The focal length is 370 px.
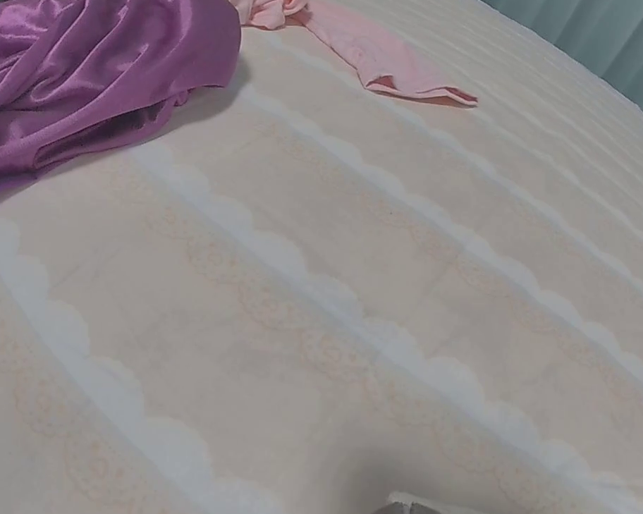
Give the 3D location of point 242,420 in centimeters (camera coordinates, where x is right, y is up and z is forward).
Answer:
(-2.6, -4.9, 10.6)

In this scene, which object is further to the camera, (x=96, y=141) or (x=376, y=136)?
(x=376, y=136)

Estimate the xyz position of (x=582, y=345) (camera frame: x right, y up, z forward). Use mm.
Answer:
(126, -40, 144)

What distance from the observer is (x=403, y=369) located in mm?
124

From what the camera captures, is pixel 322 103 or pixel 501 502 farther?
pixel 322 103

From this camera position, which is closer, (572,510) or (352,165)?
(572,510)

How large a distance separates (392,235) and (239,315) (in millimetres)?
79

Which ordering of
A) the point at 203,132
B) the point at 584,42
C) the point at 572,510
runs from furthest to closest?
1. the point at 584,42
2. the point at 203,132
3. the point at 572,510

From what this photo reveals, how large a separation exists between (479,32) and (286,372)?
62.8 centimetres

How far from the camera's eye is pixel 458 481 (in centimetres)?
9.9

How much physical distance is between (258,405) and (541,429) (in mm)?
107

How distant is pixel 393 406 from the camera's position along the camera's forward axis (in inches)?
4.52

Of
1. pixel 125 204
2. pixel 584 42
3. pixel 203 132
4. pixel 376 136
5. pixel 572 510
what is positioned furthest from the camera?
pixel 584 42

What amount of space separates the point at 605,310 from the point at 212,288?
0.20m

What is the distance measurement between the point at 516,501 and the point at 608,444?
2.33 inches

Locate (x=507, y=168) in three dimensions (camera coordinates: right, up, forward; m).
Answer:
(0.128, 0.067, 0.234)

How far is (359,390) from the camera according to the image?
11.7 centimetres

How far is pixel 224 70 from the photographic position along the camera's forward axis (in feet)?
0.66

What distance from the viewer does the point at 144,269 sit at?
0.14m

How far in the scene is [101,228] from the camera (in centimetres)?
14.4

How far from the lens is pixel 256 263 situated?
14.5 cm

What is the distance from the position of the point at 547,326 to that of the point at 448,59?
32.5 centimetres

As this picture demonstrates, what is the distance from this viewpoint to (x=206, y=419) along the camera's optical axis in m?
0.10
